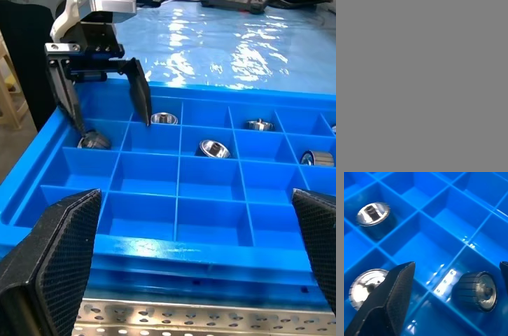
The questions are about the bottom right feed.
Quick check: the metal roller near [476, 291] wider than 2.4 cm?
yes
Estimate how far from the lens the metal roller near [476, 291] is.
Approximately 10.4 cm.
